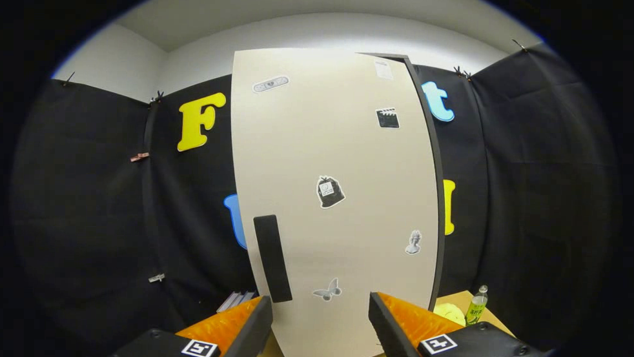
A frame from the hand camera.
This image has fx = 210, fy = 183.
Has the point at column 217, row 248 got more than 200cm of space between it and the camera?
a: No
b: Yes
a
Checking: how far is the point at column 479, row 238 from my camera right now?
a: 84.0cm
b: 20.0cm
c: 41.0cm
a
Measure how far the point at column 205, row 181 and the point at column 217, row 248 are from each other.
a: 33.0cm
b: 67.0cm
a
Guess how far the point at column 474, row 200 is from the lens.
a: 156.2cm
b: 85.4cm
b
